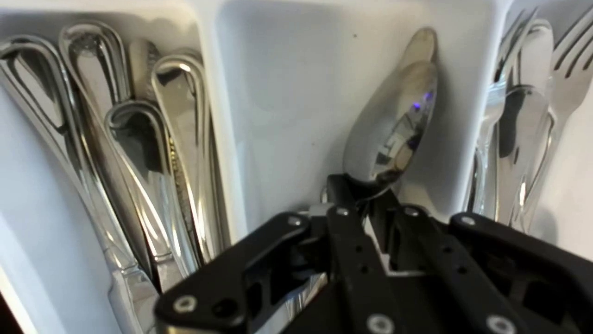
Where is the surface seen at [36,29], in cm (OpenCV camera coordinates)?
(-10.1, -5.3, 13.1)

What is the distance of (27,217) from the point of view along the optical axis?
140 mm

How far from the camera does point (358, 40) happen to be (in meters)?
0.147

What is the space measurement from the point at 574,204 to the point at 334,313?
17.7 centimetres

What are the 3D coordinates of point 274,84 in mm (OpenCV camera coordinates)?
(-11, -36, 148)

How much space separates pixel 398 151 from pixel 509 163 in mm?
76

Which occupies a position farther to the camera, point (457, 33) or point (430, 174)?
point (430, 174)

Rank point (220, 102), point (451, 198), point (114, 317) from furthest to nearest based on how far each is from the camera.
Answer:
1. point (114, 317)
2. point (451, 198)
3. point (220, 102)

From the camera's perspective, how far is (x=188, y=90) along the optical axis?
0.460ft

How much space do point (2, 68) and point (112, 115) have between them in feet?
0.130

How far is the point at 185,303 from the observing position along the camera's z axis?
0.084 metres

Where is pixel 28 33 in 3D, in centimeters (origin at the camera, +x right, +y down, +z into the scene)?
(-10.3, -5.1, 12.9)

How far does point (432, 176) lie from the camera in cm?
16.5

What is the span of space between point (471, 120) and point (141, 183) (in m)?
0.148

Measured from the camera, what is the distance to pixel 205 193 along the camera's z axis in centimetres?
15.9

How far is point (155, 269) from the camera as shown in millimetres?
178

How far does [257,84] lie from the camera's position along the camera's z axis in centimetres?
14.6

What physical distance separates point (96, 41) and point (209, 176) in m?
0.069

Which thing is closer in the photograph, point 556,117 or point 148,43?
point 148,43

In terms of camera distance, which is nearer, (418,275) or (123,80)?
(418,275)

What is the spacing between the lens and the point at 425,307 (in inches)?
3.31

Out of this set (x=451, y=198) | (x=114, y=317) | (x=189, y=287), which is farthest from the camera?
(x=114, y=317)

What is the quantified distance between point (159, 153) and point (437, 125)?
0.126 m
